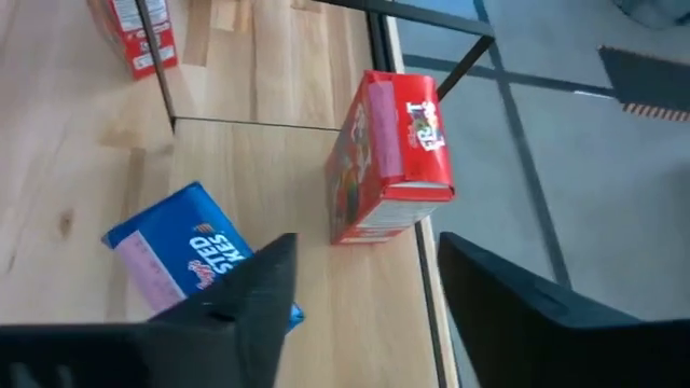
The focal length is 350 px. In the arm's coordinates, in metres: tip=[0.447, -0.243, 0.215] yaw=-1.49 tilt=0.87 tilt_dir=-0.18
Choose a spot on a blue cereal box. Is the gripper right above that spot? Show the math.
Blue cereal box: at (178, 244)
Going straight down, the gripper lands at: (283, 323)
Offset right in the image ~ -0.063 m
Offset up in the image ~ 0.006 m
Image right, in the arm's axes = (cos(yaw), sin(yaw)) = (cos(-1.49), sin(-1.49)) = (0.081, -0.997)
Image up, in the arm's axes = (-sin(yaw), cos(yaw)) = (0.997, 0.081)
Move = offset right * image right + offset up * image up = -0.063 * (0.081, -0.997) + 0.006 * (0.997, 0.081) = (0.001, 0.063) m
Goal = tip + move = (0.447, -0.243) + (0.001, 0.063) = (0.448, -0.180) m
Length of the move = sqrt(0.001**2 + 0.063**2) = 0.063 m
Lined up (within 0.02 m)? 0.063 >= 0.02, so no
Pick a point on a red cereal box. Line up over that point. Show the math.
Red cereal box: at (119, 27)
Going straight down, the gripper lands at: (283, 323)
Offset right in the image ~ -0.155 m
Offset up in the image ~ 0.201 m
Image right, in the arm's axes = (cos(yaw), sin(yaw)) = (cos(-1.49), sin(-1.49)) = (0.081, -0.997)
Image up, in the arm's axes = (-sin(yaw), cos(yaw)) = (0.997, 0.081)
Move = offset right * image right + offset up * image up = -0.155 * (0.081, -0.997) + 0.201 * (0.997, 0.081) = (0.188, 0.171) m
Goal = tip + move = (0.447, -0.243) + (0.188, 0.171) = (0.635, -0.072) m
Length of the move = sqrt(0.188**2 + 0.171**2) = 0.254 m
Lined up before the move (within 0.02 m)? 0.254 >= 0.02, so no
